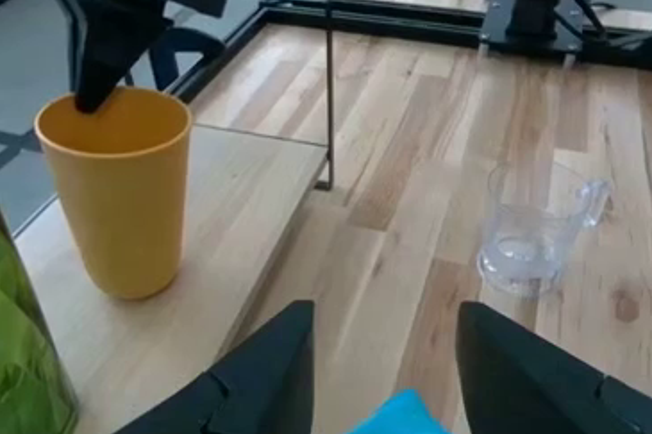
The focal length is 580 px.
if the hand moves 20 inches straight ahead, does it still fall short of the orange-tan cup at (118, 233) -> No.
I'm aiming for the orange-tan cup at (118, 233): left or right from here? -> left
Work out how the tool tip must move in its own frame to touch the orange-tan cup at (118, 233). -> 5.7 inches to the left, 2.5 inches down, 8.8 inches forward.
